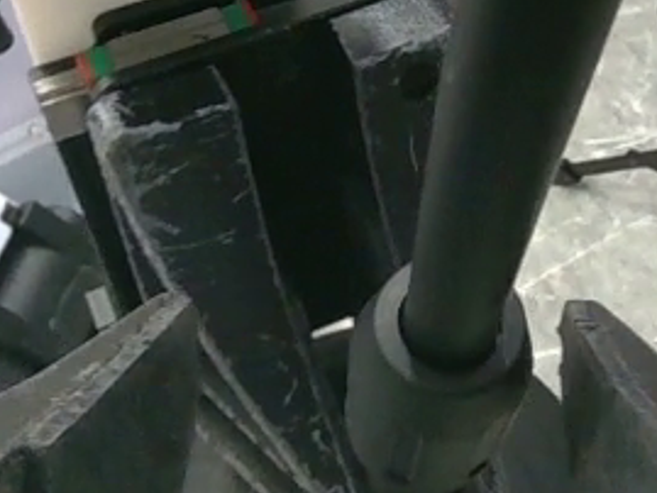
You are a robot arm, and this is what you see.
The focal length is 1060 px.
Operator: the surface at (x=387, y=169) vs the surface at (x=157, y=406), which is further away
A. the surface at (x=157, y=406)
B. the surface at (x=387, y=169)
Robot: B
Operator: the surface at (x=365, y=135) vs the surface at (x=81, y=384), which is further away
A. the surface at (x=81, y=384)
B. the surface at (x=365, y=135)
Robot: B
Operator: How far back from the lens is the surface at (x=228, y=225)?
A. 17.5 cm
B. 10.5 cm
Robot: A
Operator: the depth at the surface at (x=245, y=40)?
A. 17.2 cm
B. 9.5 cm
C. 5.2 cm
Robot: A
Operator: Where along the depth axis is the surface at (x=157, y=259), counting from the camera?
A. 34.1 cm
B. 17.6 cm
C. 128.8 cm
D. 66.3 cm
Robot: B
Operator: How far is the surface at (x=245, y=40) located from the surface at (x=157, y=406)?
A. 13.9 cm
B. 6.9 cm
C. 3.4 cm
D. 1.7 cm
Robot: B
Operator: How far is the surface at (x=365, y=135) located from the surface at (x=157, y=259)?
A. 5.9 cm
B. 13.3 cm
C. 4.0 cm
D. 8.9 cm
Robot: C
